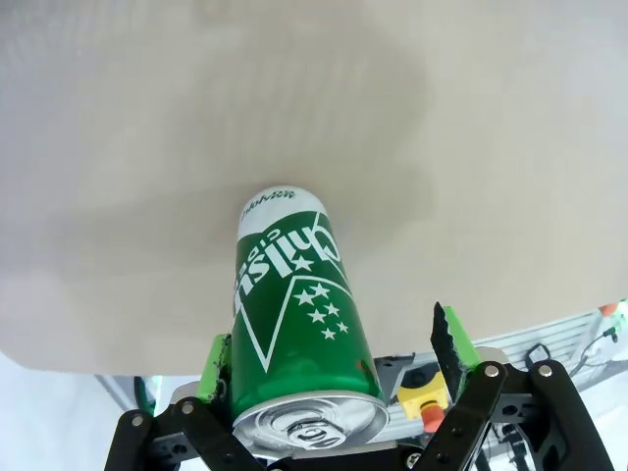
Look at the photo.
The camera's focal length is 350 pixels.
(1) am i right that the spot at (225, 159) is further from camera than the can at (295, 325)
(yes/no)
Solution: Yes.
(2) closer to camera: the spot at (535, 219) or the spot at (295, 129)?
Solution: The spot at (295, 129).
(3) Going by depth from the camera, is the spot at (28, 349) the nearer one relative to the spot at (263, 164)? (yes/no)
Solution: No.
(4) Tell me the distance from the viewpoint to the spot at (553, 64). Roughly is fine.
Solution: 168 mm.
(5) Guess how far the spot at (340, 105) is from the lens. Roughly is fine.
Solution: 178 mm.
